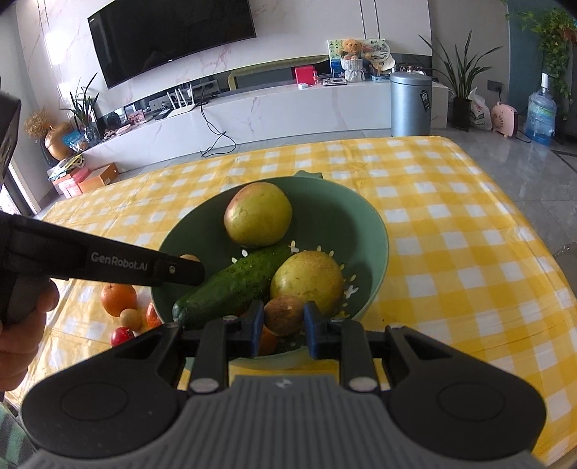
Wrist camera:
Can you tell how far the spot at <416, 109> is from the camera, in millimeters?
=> approximately 1241 mm
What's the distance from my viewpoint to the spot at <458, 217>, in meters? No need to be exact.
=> approximately 0.31 m
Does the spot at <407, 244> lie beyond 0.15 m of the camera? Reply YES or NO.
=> YES
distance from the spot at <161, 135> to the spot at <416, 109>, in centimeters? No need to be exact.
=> approximately 167 cm
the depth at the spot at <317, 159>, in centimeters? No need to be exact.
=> approximately 48 cm
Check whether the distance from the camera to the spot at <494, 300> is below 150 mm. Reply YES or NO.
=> NO
